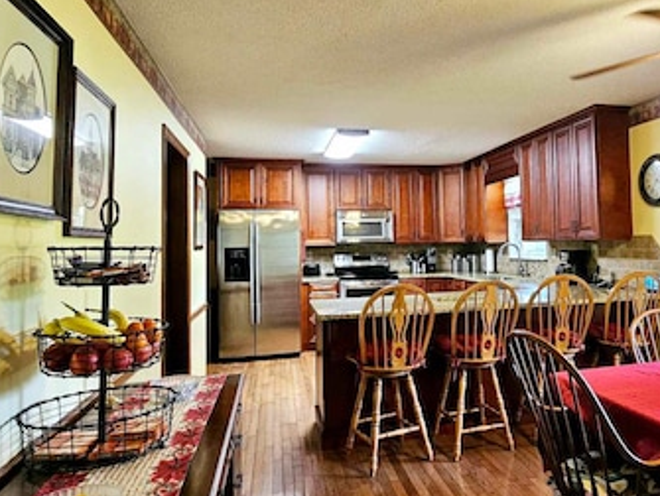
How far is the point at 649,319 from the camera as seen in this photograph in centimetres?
285

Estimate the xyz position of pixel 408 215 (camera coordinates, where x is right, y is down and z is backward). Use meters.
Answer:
(1.04, -0.42, -6.93)

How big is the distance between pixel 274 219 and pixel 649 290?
3916 millimetres

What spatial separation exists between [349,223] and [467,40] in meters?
4.30

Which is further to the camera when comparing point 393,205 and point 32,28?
point 393,205

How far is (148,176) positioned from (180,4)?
97cm

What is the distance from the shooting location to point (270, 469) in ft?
10.8

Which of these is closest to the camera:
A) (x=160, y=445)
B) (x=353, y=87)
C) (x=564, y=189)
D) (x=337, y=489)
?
(x=160, y=445)

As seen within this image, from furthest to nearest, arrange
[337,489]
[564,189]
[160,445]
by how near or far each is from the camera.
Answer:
[564,189] > [337,489] > [160,445]

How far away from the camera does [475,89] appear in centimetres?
348

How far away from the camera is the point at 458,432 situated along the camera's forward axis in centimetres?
325

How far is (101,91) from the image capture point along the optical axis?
86.2 inches

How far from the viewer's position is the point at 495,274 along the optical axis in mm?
6234

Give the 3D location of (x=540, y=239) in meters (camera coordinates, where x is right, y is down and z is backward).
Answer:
(1.93, -0.08, -4.77)

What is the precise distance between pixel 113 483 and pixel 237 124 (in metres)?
3.81

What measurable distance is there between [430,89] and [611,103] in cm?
150

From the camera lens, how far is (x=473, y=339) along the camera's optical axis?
3382 mm

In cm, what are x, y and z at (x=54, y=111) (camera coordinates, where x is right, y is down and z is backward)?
(-76, -39, -170)

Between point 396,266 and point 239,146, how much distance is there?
8.55ft

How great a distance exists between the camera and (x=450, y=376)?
351 cm

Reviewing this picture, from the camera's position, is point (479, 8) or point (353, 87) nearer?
point (479, 8)

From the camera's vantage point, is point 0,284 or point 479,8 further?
point 479,8

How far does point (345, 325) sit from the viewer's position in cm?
357
